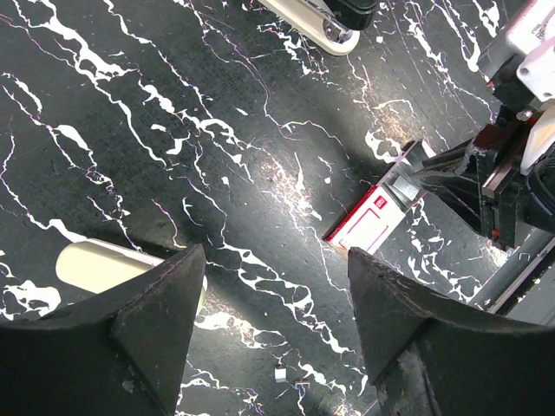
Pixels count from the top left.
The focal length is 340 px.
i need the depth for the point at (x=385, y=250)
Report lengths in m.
Around 0.322 m
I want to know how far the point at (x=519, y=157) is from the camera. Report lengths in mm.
Around 181 mm
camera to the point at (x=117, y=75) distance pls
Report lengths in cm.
Around 26.4 cm
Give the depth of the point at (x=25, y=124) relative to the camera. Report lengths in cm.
Around 25.3 cm
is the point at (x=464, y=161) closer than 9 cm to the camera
No
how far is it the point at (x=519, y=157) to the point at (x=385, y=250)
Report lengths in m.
Around 0.158 m
